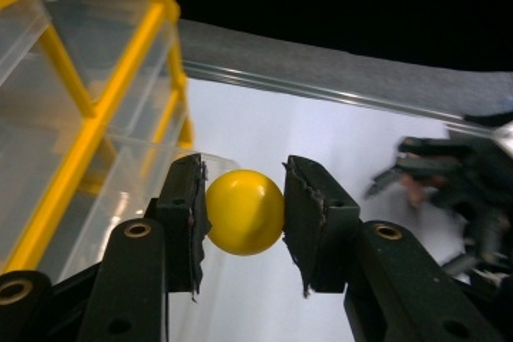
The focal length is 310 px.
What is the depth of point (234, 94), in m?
0.483
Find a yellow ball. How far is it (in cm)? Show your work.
Position in the image: (245, 200)
Edge pixels: (245, 170), (245, 254)
Size in the image = 254 - 170 = 84 px
Real size ≈ 2.5 cm
Distance from the camera = focal length · real size / size in the image = 310 · 2.5 / 84 = 9.2 cm
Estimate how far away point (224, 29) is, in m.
1.435
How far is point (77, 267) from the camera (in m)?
0.173
